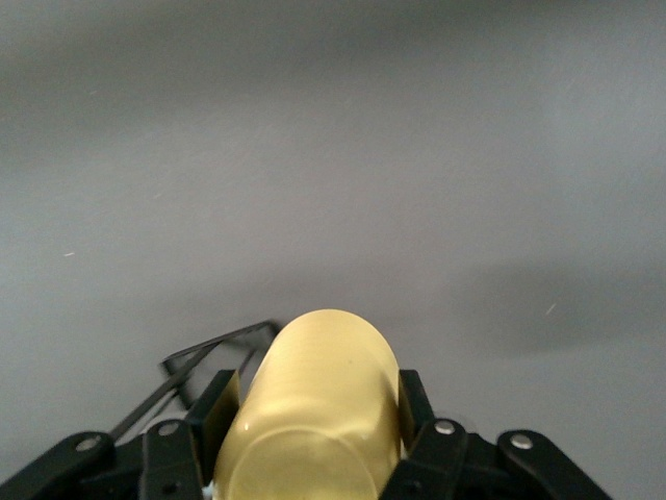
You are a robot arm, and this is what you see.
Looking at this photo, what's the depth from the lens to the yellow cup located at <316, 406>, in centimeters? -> It's 12.4 cm away.
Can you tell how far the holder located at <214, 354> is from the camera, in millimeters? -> 417 mm or so.
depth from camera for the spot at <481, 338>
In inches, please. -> I'd estimate 14.3 in.
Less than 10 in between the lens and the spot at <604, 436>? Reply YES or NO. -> NO
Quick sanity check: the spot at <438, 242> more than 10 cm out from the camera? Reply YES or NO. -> YES
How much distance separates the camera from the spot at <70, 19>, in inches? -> Looks like 14.5 in.
